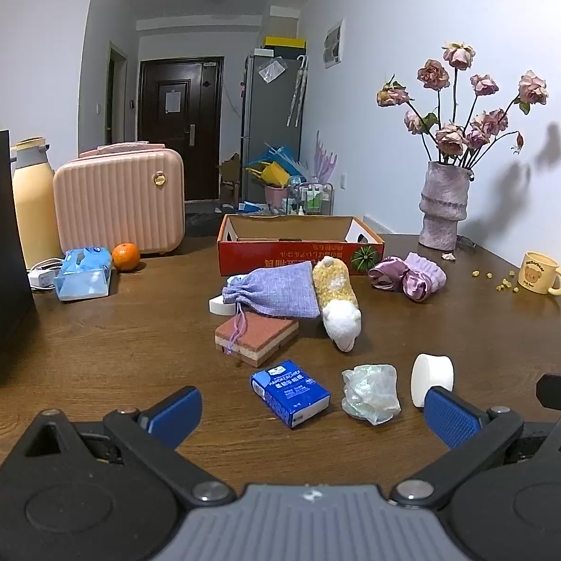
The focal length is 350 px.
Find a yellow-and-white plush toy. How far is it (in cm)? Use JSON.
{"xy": [335, 296], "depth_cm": 49.2}
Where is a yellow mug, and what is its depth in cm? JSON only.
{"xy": [540, 270], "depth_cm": 69.9}
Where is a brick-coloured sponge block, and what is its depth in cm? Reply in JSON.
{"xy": [265, 336], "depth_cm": 43.5}
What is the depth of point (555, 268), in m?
0.687
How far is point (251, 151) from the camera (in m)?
3.032
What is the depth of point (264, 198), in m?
3.173
